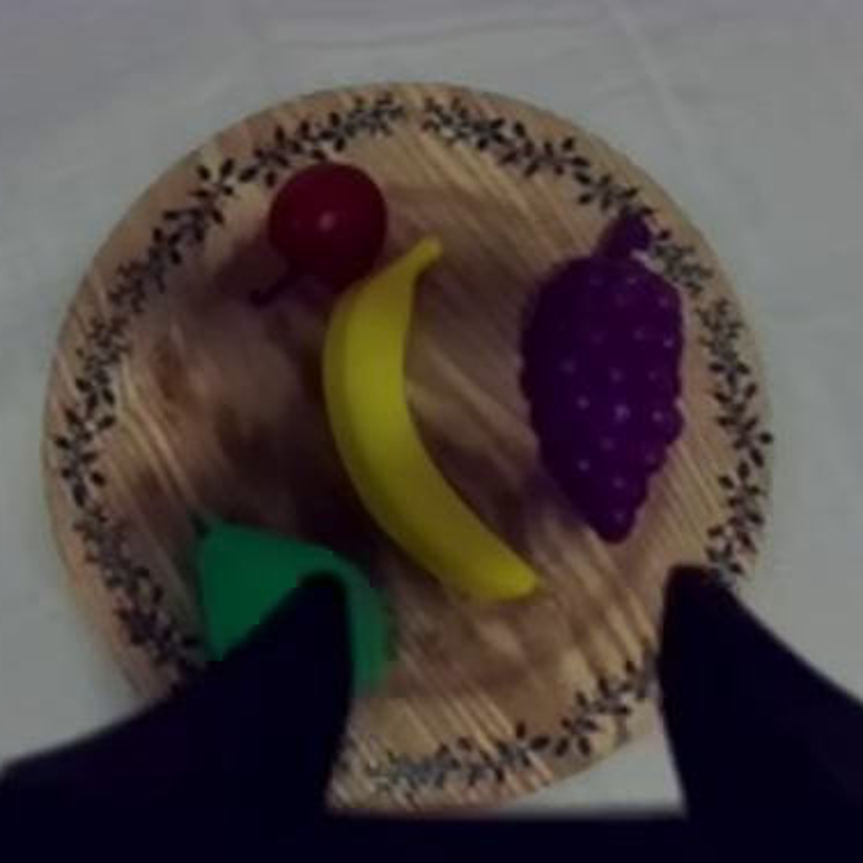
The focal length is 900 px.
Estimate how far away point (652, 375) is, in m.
0.338
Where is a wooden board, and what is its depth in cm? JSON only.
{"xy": [187, 428], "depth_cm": 33.2}
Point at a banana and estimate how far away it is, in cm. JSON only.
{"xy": [416, 508], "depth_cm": 32.2}
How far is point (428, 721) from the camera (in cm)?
34.5
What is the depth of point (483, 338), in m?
0.370
